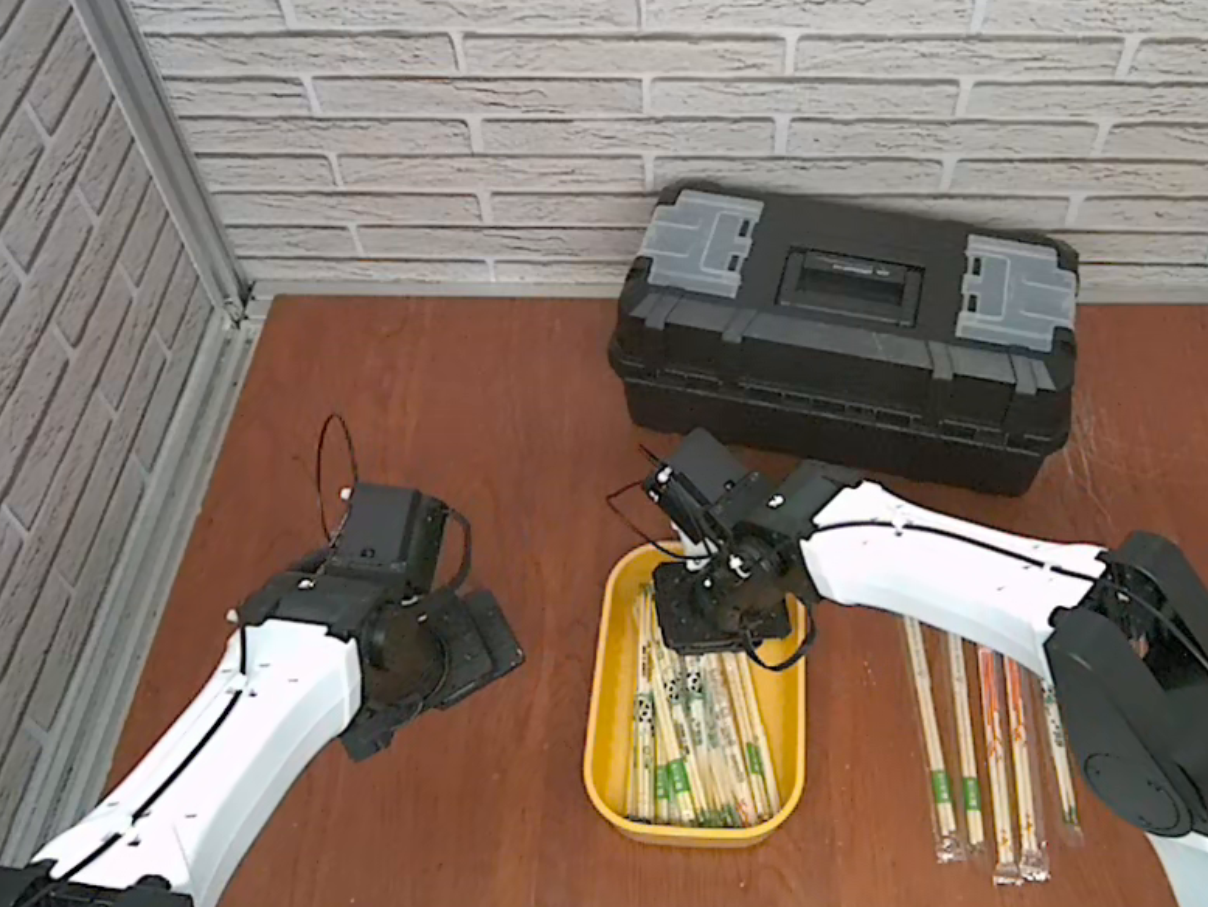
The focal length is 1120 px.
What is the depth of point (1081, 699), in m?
0.537
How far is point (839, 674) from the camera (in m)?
0.956
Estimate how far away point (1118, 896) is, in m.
0.844
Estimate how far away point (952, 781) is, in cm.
89.3
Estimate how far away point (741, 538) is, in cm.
70.8
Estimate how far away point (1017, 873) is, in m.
0.850
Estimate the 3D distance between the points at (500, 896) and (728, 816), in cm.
18.1
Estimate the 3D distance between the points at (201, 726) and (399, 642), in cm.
14.1
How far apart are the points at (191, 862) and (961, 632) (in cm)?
38.9
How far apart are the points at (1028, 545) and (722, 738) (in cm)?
38.7
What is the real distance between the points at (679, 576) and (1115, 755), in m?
0.391
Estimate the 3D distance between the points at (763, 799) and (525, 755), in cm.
19.6
